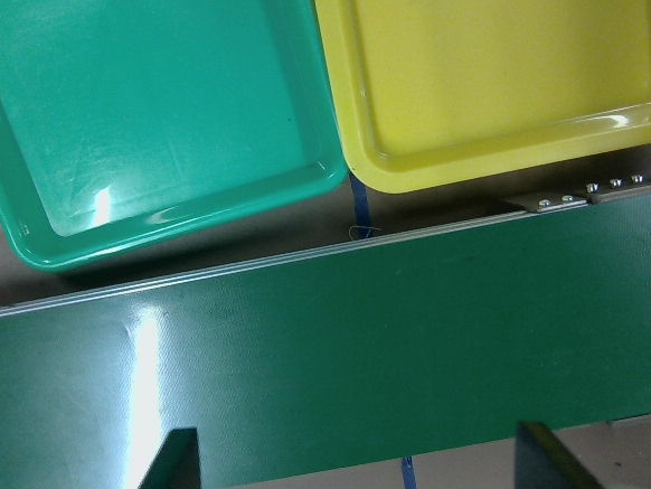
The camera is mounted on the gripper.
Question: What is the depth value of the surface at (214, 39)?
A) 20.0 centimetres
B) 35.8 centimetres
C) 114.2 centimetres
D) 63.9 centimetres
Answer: B)

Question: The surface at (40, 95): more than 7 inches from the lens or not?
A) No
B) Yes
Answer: B)

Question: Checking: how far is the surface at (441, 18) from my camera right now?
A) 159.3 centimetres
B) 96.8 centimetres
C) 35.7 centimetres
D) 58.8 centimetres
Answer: C)

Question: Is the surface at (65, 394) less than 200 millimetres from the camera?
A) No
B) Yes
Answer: A)

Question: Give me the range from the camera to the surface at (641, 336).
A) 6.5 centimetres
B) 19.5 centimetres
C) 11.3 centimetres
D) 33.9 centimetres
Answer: D)

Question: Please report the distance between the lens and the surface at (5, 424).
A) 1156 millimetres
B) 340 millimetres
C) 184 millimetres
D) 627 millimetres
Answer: B)

